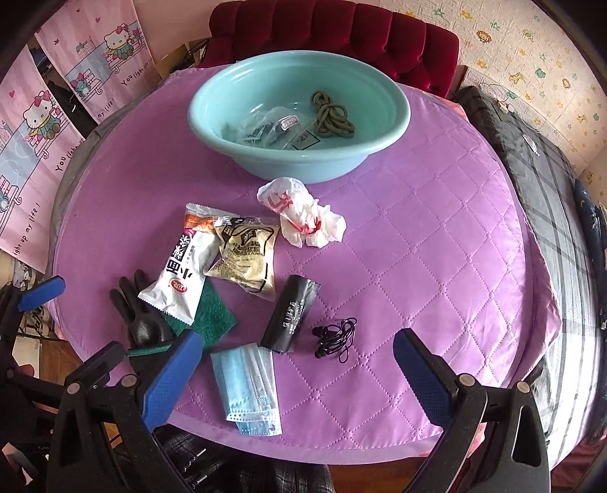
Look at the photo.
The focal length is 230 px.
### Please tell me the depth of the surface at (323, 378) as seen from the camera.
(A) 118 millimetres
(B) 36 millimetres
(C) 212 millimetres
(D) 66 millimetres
C

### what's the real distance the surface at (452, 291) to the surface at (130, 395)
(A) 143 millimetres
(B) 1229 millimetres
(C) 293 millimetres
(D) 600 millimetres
C

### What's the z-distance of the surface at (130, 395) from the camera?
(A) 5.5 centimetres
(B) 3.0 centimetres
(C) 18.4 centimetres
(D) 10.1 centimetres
A

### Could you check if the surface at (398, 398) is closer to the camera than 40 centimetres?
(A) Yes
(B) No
A

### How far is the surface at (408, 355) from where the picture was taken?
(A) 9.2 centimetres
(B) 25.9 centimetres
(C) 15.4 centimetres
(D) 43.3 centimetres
A

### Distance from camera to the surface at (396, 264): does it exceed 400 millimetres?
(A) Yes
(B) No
B

